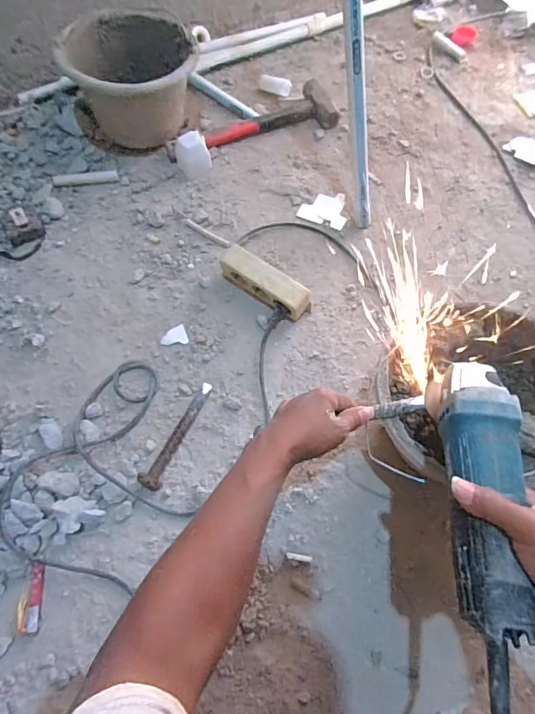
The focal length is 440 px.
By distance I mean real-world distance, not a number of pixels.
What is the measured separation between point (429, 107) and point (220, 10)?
55.9 cm

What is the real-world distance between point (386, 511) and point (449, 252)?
48.9 cm

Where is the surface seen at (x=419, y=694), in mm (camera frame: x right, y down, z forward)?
(178, 396, 515)

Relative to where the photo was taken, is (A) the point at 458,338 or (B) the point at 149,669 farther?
(A) the point at 458,338

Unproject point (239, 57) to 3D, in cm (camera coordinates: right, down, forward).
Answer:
(-6.9, -73.2, 107.4)

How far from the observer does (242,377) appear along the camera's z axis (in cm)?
69.1

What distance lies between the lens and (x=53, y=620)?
0.550 meters

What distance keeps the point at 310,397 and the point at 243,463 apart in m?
0.111

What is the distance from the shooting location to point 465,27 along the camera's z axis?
1078mm

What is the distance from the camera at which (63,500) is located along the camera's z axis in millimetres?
597

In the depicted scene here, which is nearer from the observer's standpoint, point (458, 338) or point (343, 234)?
point (458, 338)

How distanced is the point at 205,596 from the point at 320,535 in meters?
0.320

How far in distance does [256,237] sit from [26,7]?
647 mm

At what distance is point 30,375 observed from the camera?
2.297ft

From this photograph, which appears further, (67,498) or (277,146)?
(277,146)

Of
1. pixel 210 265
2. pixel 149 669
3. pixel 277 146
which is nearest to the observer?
pixel 149 669

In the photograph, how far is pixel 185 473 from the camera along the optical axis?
63.1cm

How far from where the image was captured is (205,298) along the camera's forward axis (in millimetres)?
755

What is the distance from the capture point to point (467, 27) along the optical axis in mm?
1078

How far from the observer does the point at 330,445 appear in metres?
0.446

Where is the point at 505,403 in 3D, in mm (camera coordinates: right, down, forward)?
(217, 42, 399)

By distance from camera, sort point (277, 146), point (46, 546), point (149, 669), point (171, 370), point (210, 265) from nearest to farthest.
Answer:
1. point (149, 669)
2. point (46, 546)
3. point (171, 370)
4. point (210, 265)
5. point (277, 146)

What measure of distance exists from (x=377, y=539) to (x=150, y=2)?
1.179m
